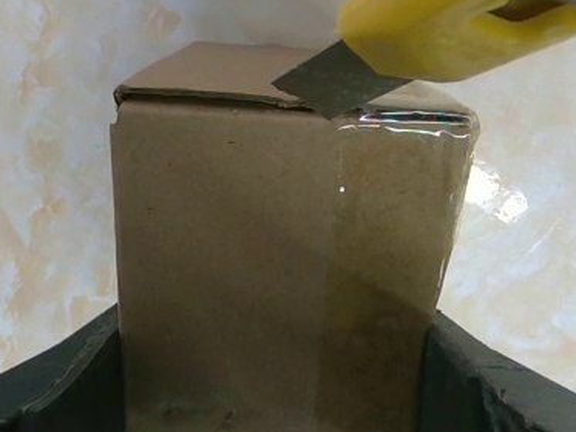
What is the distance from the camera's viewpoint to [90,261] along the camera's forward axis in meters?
0.220

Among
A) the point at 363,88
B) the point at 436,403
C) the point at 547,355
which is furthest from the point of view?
the point at 547,355

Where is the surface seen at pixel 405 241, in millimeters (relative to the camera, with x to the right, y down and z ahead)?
(21, 5, 108)

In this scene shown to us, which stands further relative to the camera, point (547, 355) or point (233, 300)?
point (547, 355)

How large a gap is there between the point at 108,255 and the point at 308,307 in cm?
12.8

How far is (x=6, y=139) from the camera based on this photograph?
0.668 feet

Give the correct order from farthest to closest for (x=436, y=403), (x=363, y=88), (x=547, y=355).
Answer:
(x=547, y=355) → (x=436, y=403) → (x=363, y=88)

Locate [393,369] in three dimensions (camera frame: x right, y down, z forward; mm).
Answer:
(20, 30, 117)

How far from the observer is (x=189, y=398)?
4.66 inches

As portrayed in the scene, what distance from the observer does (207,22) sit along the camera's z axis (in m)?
0.192

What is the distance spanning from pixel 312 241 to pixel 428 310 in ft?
0.086

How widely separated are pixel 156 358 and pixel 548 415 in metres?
0.070

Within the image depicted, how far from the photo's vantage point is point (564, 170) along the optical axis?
21.0 centimetres

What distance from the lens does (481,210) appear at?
0.704 ft

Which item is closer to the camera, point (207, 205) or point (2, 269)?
point (207, 205)

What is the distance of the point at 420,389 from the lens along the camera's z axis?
0.120 m

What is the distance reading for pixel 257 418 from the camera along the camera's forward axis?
12.0 centimetres

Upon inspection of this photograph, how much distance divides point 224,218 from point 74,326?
0.489ft

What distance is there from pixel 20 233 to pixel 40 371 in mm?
136

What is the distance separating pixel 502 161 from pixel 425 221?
11.5 centimetres

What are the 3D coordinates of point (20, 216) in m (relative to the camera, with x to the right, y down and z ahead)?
(-0.096, 0.000, 0.213)

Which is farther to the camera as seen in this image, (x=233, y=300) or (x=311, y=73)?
(x=233, y=300)

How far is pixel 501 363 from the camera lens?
100 mm
